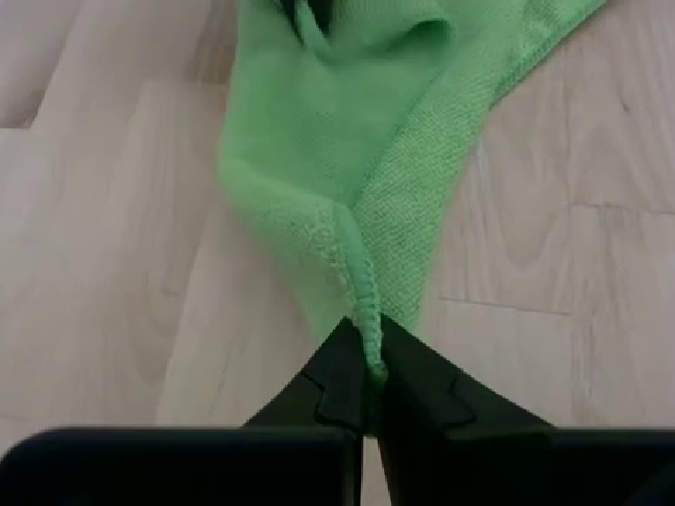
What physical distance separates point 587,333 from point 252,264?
0.12 meters

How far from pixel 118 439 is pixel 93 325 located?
15.8 cm

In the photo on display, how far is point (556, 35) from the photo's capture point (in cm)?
19.8

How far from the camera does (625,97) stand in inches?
7.48

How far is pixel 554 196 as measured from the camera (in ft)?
0.58

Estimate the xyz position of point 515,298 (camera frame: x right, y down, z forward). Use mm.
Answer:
(63, 16, 166)

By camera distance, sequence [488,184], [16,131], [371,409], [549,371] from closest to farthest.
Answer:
1. [371,409]
2. [549,371]
3. [488,184]
4. [16,131]

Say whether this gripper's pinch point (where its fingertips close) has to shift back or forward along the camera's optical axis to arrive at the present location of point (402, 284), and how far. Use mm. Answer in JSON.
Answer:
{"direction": "forward", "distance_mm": 53}

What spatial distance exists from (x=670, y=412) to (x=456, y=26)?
0.16m

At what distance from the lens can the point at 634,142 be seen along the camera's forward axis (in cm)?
18.3

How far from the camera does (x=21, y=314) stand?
0.17m

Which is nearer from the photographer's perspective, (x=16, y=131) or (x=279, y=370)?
(x=279, y=370)

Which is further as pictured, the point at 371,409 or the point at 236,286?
the point at 236,286

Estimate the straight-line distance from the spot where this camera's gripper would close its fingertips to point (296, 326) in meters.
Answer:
0.06

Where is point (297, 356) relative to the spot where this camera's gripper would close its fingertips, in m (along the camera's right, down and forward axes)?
(-0.020, 0.018, 0.054)

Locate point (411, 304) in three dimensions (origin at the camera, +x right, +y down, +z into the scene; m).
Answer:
(0.025, 0.018, 0.160)

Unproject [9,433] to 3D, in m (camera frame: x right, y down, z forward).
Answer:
(-0.120, 0.066, 0.160)

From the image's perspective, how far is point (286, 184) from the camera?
0.574 feet

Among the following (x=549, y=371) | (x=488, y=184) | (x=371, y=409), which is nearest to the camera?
(x=371, y=409)

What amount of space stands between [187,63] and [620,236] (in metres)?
0.20

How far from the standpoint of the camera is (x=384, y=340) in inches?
3.58

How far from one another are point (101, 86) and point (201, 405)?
0.15m

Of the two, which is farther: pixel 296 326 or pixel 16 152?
pixel 16 152

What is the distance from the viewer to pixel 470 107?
7.25 inches

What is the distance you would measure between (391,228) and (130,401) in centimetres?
11.4

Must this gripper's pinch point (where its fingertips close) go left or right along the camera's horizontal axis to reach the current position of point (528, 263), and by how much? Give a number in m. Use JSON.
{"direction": "right", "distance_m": 0.064}

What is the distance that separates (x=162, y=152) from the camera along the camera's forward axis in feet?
0.64
